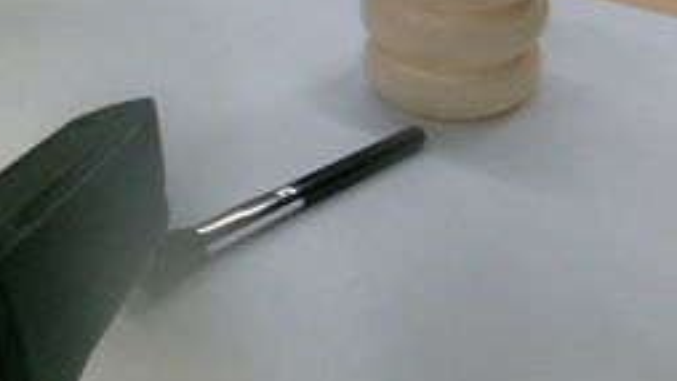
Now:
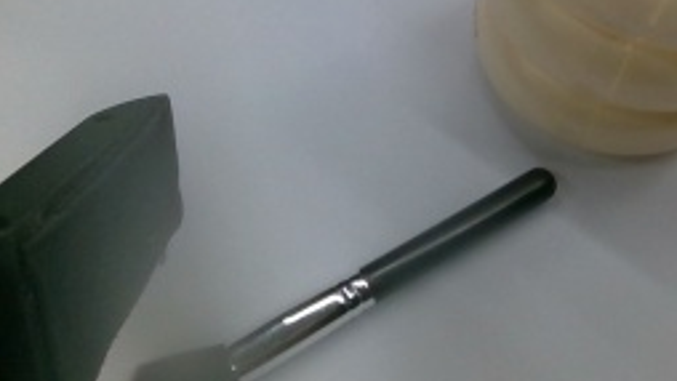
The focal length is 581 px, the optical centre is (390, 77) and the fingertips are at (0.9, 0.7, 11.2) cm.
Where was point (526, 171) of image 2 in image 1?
[404, 129]
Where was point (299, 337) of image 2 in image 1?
[250, 219]
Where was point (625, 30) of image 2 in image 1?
out of view
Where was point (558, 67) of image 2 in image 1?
[410, 47]
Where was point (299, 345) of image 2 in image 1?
[250, 225]
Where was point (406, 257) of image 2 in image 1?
[323, 176]
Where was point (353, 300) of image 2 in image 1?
[287, 198]
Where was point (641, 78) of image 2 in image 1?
[455, 35]
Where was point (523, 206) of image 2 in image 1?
[405, 149]
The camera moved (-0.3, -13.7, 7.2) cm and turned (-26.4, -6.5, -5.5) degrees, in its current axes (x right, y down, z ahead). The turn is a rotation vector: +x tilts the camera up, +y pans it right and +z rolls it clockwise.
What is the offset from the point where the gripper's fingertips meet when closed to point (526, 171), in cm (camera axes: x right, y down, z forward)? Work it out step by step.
Same point in image 1: (404, 129)
Lens distortion: small
Corrected for the turn = (404, 129) rotated by (26.4, 6.5, 5.5) degrees = (483, -145)
Shift in y = -145 - 171 = -316 px
Pixels from centre = -145 - 77 = -222 px
Depth = (focal length × move down - pixels from centre × move ahead) / shift = (581 × (-13.7) - (-222) × 7.2) / (-316) = (-7959.7 - (-1598.4)) / (-316) = -6361.3 / (-316) = 20.1 cm
Right of the camera = (x - centre x) × depth / focal length = (526 - 390) × 20.1 / 581 = 4.7 cm
Down from the camera = (y - centre y) × depth / focal length = (171 - 77) × 20.1 / 581 = 3.3 cm
From the fingertips = (right, down, depth) - fingertips = (4.7, 3.3, 20.1) - (0.9, 0.7, 11.2) = (3.8, 2.6, 8.9) cm
Between the fingers? no
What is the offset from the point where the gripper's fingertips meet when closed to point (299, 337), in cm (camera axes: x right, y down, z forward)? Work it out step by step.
Same point in image 1: (250, 219)
Lens distortion: small
Corrected for the turn = (250, 219) rotated by (26.4, 6.5, 5.5) degrees = (319, -64)
Shift in y = -64 - 337 = -401 px
Pixels from centre = -64 - 77 = -141 px
Depth = (focal length × move down - pixels from centre × move ahead) / shift = (581 × (-13.7) - (-141) × 7.2) / (-401) = (-7959.7 - (-1015.2)) / (-401) = -6944.5 / (-401) = 17.3 cm
Right of the camera = (x - centre x) × depth / focal length = (299 - 390) × 17.3 / 581 = -2.7 cm
Down from the camera = (y - centre y) × depth / focal length = (337 - 77) × 17.3 / 581 = 7.7 cm
From the fingertips = (right, down, depth) - fingertips = (-2.7, 7.7, 17.3) - (0.9, 0.7, 11.2) = (-3.6, 7.0, 6.1) cm
Between the fingers? no
